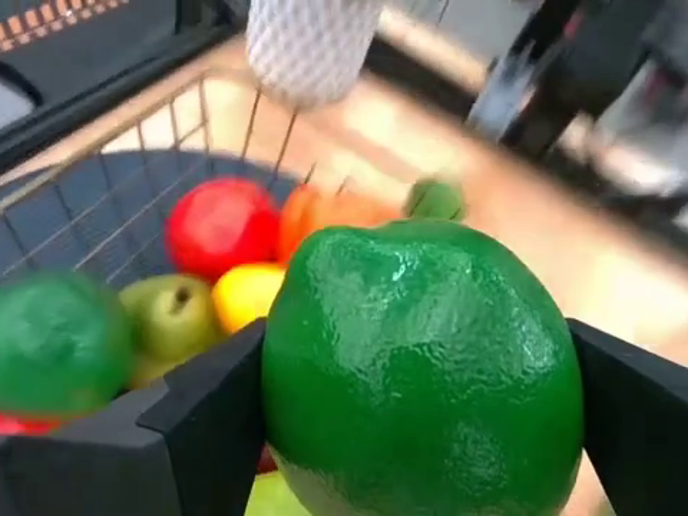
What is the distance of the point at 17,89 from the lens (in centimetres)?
135.6

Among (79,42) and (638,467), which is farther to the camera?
(79,42)

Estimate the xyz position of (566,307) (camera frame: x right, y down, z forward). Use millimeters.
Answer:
(227, 50, 456)

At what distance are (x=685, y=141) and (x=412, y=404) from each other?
135.65 inches

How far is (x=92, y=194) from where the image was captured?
369mm

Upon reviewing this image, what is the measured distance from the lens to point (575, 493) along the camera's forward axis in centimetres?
34.6

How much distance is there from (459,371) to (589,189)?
57.2cm

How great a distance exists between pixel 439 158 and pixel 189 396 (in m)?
0.499

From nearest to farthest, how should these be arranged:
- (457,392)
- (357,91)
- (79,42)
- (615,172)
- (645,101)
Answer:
(457,392)
(357,91)
(615,172)
(79,42)
(645,101)

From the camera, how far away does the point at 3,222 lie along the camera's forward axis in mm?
335

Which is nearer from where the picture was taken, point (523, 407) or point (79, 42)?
point (523, 407)

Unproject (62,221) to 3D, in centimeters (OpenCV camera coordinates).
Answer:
(-20.4, -2.7, 34.8)

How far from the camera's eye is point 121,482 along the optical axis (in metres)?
0.052

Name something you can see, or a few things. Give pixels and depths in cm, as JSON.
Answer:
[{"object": "lime", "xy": [420, 366], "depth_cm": 7.2}]

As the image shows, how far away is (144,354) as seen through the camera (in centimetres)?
24.2

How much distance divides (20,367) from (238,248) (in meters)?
0.139

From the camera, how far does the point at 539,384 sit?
74 mm

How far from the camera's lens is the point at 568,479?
0.080 m
